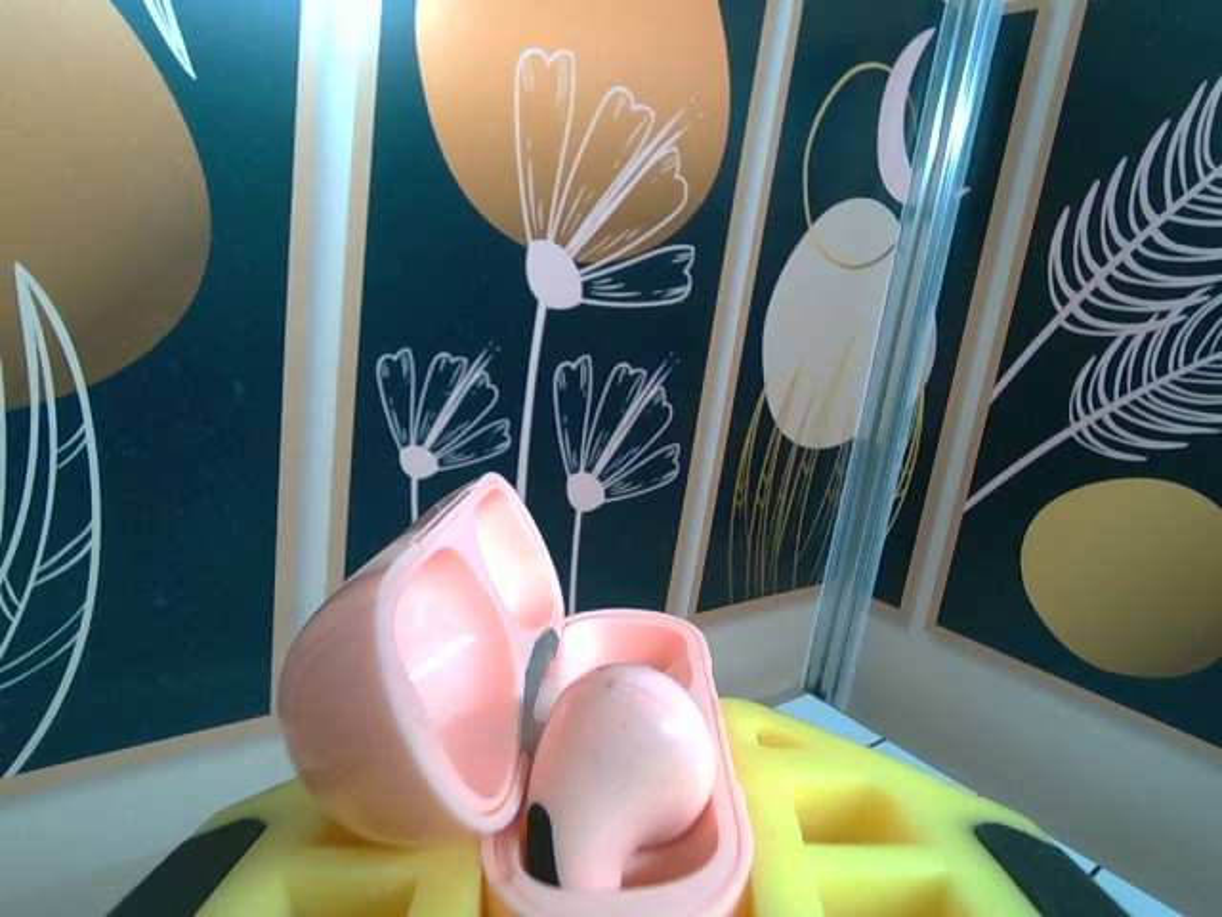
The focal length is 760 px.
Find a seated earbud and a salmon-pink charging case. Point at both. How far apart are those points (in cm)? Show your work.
Seated earbud: at (625, 759), depth ≈ 5.9 cm
Salmon-pink charging case: at (417, 682), depth ≈ 6.2 cm
Offset in the image plane ≈ 1.8 cm
Depth offset = 6.2 − 5.9 = 0.3 cm
Straight-line distance = √(offset in the image plane² + depth offset²) = √(1.8² + 0.3²) = 1.8 cm
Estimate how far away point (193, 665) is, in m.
0.44
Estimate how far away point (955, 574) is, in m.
0.79
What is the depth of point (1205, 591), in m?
0.62
